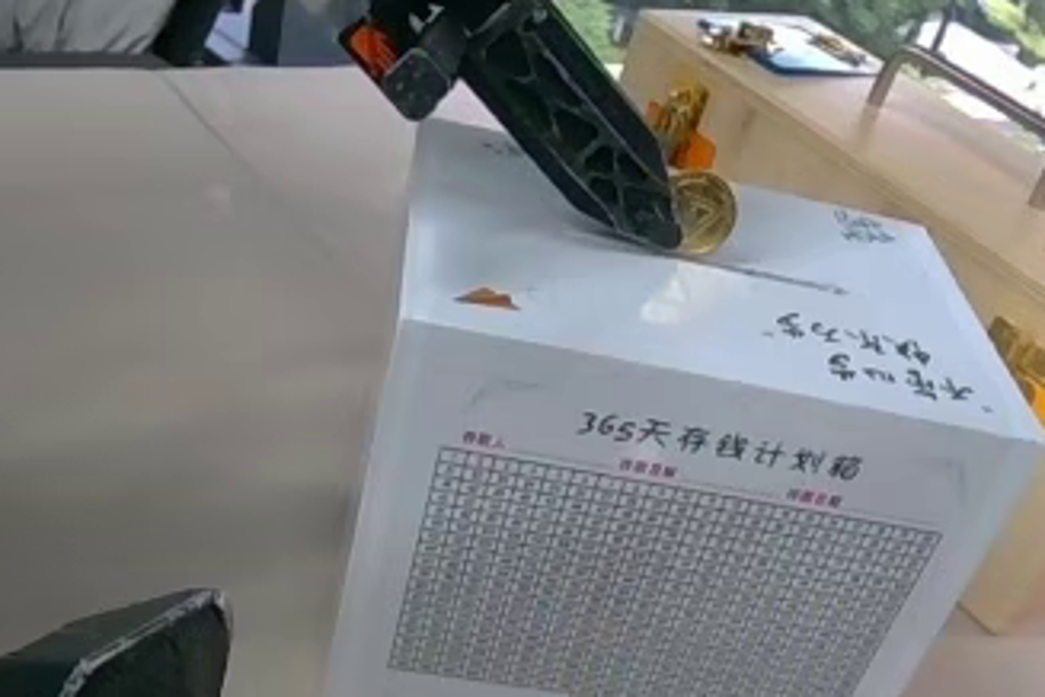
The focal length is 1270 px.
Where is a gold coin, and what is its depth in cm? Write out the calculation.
Pixel: (704, 196)
Edge pixels: (701, 171), (712, 251)
Size in pixels = sqrt((712 - 701)^2 + (251 - 171)^2) = 81 px
Real size: about 2.4 cm
Depth = focal length * real size / size in pixels = 1270 * 2.4 / 81 = 37.6 cm
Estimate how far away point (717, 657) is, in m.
0.35
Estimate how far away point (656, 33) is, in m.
0.53
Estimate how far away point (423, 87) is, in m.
0.31
